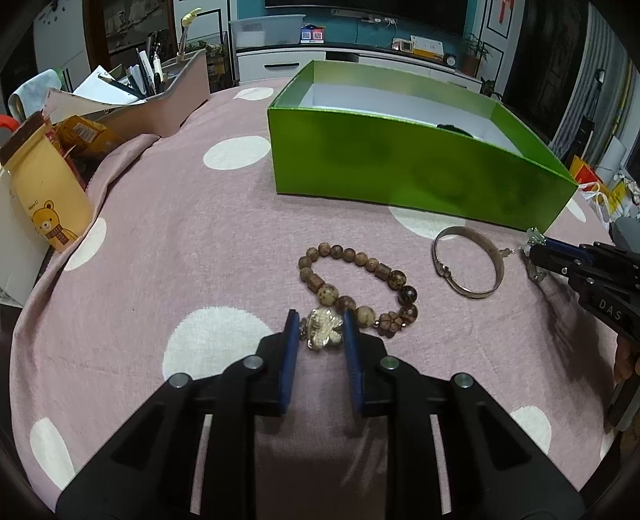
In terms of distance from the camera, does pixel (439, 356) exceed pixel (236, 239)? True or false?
false
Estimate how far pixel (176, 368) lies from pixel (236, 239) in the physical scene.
93 mm
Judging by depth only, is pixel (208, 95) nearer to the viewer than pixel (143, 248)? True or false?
false
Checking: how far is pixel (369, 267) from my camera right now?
149 mm
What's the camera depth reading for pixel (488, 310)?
135 mm
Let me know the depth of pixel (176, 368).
108 mm
